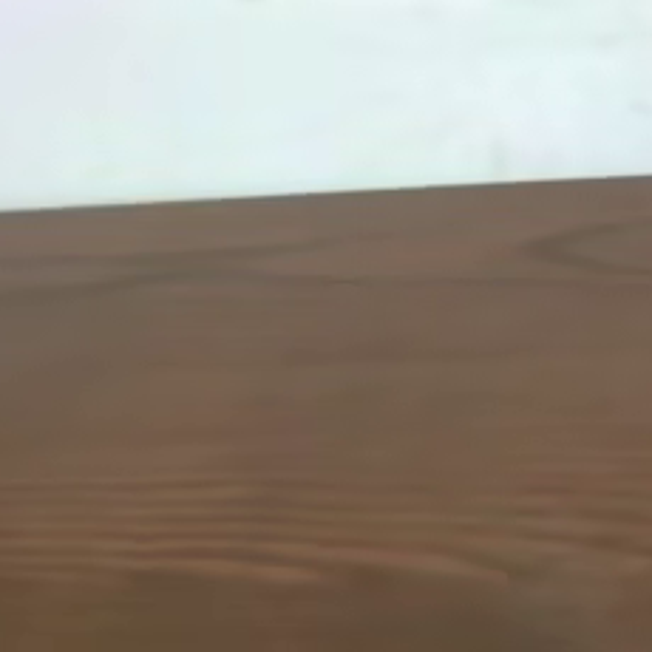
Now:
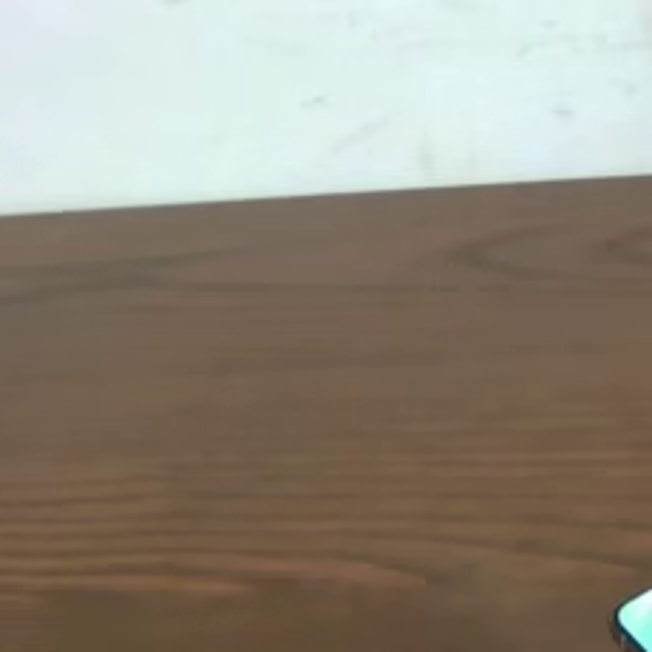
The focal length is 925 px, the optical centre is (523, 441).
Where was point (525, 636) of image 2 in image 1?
[596, 633]
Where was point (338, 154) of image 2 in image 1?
[412, 149]
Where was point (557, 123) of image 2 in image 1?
[631, 119]
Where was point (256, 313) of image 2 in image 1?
[329, 305]
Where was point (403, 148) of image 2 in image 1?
[476, 144]
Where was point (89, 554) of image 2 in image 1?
[165, 538]
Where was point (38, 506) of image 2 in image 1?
[116, 489]
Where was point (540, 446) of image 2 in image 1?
[611, 443]
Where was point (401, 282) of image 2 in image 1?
[472, 276]
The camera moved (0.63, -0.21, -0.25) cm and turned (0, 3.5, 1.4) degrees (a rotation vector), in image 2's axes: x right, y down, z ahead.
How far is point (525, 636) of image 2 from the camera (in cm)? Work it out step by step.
Match in image 1: (596, 633)
Lens distortion: small
Without the rotation = (596, 633) rotated by (0, -3.5, -1.4) degrees = (544, 631)
Disparity in x = 544 - 525 = 19 px
Pixels from centre = 544 - 523 = 21 px
Depth = (focal length × move right - pixels from centre × move ahead) / disparity = (925 × 0.63 - 21 × (-0.25)) / 19 = (582.75 - (-5.25)) / 19 = 588 / 19 = 30.9 cm
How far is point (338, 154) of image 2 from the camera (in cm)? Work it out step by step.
Match in image 1: (412, 149)
Lens distortion: small
Without the rotation = (412, 149) rotated by (0, -3.5, -1.4) degrees = (347, 150)
Disparity in x = 347 - 338 = 9 px, too small to triangulate
Depth ≈ 59.1 cm
